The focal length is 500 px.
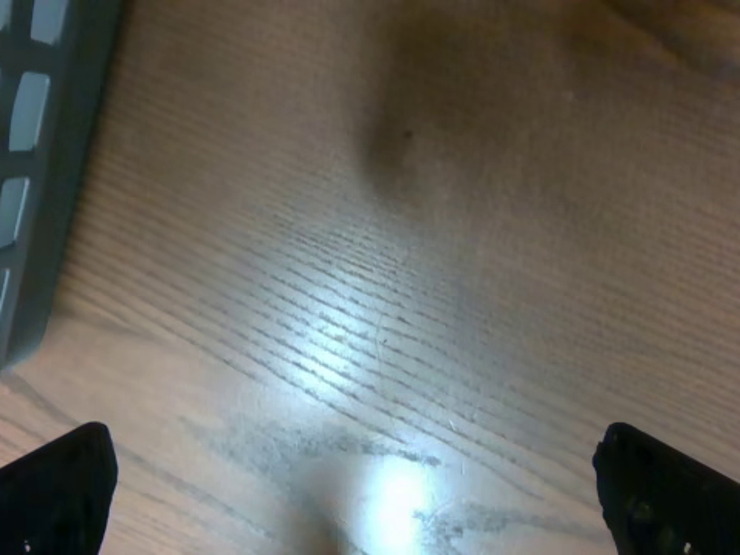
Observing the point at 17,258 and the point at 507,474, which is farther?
the point at 507,474

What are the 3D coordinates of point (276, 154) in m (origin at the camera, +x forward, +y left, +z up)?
(0.204, 0.038, 0.050)

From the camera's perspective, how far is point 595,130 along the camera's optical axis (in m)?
0.19

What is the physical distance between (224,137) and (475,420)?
161 millimetres

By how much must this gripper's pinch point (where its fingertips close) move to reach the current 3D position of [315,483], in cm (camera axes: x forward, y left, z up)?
(14.2, 2.2, -6.4)

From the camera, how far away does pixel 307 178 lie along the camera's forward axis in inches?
8.05

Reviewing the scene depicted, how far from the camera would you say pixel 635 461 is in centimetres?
8.1

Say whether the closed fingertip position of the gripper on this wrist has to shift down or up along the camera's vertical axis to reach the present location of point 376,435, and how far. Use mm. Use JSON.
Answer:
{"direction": "down", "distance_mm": 38}

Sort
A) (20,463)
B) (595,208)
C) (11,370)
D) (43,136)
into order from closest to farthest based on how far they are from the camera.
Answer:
(20,463)
(43,136)
(595,208)
(11,370)

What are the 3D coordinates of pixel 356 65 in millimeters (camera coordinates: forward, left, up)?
(192, 5, 82)

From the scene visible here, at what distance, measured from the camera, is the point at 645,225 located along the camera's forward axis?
7.57 inches

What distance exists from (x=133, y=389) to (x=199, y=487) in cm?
6.0

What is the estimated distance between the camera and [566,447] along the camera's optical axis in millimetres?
217

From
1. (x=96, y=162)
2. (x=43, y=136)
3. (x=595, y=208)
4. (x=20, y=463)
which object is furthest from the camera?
(x=96, y=162)

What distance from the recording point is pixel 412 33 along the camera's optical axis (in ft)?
0.61

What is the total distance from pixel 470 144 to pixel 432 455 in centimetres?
13.5

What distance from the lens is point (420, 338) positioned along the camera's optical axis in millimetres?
214

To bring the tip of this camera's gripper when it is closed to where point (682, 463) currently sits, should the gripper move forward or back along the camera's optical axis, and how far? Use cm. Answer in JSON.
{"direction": "back", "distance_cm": 1.9}

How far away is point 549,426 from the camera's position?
0.21m

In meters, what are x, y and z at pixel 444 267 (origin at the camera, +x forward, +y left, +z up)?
(0.206, -0.030, 0.004)

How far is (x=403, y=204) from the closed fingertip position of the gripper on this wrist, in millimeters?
126

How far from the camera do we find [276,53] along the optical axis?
0.20 metres

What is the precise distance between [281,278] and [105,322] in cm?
9.1

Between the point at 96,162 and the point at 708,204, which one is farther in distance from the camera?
the point at 96,162

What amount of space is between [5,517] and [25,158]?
5.42 inches

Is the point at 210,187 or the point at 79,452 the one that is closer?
the point at 79,452

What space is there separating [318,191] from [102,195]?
9.8 cm
